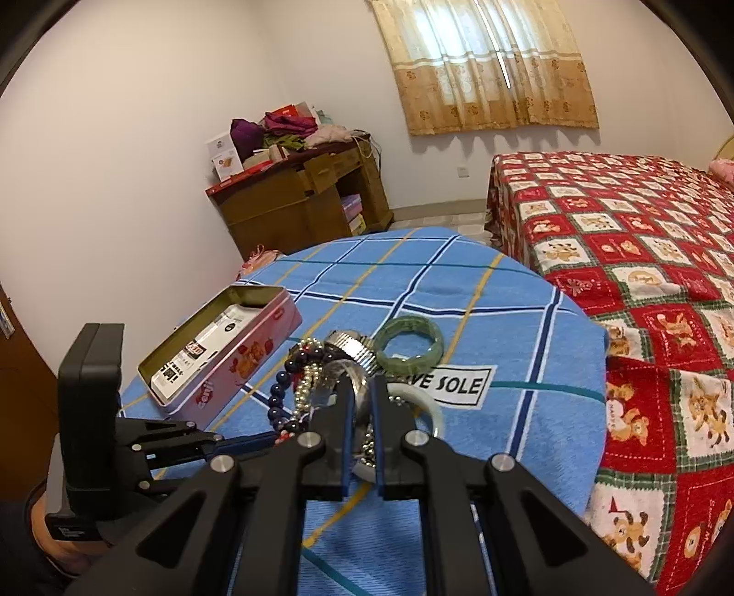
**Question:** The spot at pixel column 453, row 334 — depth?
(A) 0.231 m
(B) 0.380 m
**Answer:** A

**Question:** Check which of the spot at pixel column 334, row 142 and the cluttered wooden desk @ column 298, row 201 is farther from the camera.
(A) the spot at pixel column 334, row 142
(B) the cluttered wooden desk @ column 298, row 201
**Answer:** A

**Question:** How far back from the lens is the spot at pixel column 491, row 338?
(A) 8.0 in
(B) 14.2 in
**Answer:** A

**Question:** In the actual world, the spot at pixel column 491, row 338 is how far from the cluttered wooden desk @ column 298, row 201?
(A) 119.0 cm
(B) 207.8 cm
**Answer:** A

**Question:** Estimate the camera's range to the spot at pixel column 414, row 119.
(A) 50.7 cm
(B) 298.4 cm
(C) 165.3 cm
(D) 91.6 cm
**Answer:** C

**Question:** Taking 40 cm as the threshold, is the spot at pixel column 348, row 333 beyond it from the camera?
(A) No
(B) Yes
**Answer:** A

